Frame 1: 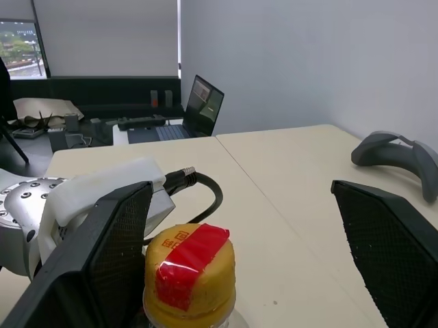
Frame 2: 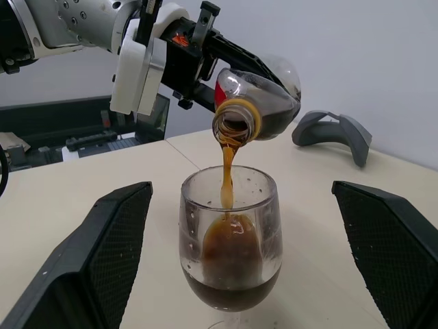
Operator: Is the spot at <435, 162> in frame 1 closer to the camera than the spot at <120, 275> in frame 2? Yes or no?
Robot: No
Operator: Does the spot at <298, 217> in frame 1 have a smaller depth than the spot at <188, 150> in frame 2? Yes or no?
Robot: Yes
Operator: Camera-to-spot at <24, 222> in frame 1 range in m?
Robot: 0.168 metres
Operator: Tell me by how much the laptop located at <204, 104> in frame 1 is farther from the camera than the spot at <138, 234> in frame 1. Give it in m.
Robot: 0.836 metres
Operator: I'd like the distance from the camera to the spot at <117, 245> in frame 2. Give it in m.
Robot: 0.070 metres
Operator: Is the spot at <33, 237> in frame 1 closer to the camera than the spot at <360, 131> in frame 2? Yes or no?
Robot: Yes
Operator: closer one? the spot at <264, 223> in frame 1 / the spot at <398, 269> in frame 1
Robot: The spot at <398, 269> in frame 1
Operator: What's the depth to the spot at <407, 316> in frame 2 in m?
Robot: 0.066 metres
